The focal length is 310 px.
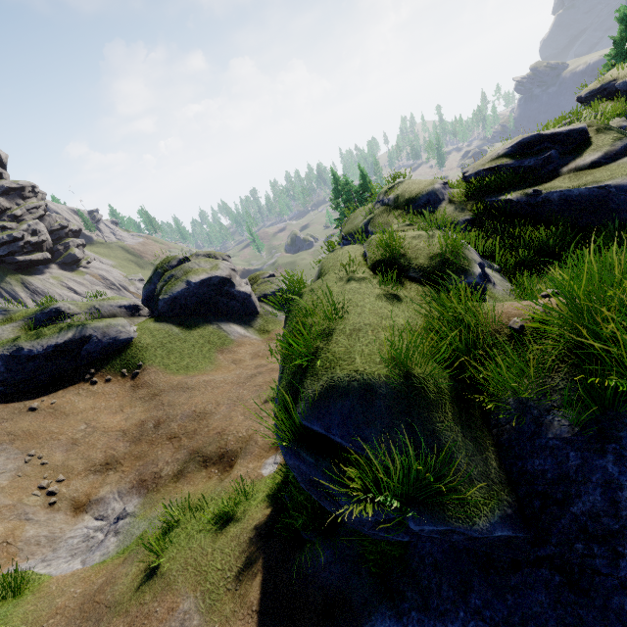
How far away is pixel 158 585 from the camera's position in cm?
580

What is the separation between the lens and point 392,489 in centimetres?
332

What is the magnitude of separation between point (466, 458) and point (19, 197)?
237 feet

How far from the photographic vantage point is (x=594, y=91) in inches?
808

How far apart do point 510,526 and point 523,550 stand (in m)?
0.37

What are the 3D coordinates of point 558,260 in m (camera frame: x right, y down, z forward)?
(6.81, -1.48, 8.70)

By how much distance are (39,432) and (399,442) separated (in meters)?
13.8

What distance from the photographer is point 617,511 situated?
2762 millimetres

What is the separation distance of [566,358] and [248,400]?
409 inches

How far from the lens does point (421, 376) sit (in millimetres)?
4051

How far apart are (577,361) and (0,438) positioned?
53.5 ft

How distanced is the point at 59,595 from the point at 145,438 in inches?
207

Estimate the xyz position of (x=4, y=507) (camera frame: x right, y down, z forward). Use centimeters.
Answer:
(-846, 532, 858)

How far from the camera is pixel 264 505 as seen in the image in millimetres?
6875

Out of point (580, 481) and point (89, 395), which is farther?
point (89, 395)

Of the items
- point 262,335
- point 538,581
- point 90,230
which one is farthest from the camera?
point 90,230

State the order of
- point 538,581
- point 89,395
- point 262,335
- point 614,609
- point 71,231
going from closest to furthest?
point 614,609
point 538,581
point 89,395
point 262,335
point 71,231

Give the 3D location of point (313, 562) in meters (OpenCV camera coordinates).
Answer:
(0.01, 4.14, 5.21)

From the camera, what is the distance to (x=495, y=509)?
10.9 feet

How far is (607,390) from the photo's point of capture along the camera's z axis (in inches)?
114

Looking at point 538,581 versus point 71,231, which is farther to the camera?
point 71,231

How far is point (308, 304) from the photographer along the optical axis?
6324 millimetres

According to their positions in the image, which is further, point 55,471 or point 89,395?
point 89,395
